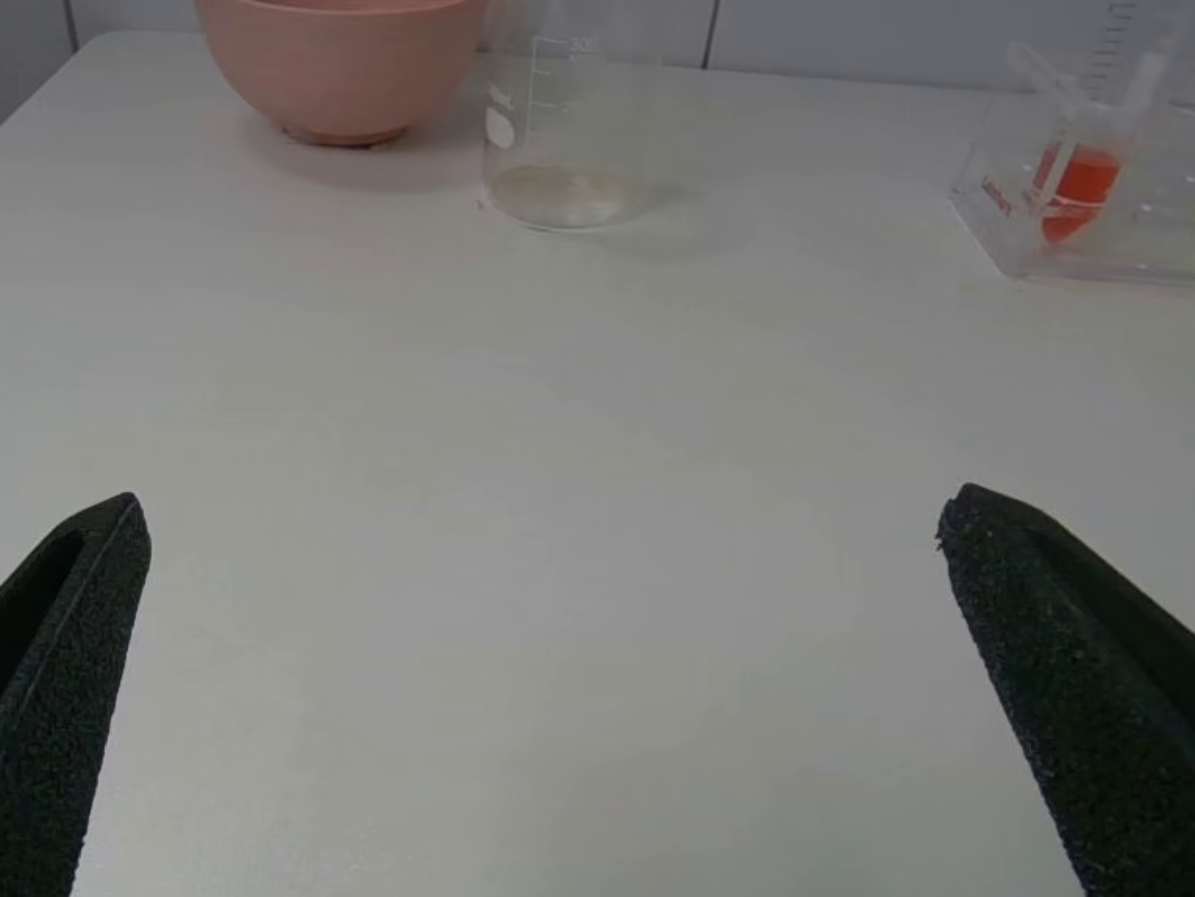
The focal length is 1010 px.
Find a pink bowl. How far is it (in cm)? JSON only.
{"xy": [346, 67], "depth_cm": 45.8}
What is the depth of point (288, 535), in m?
0.308
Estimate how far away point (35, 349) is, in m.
0.372
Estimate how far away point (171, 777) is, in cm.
24.6
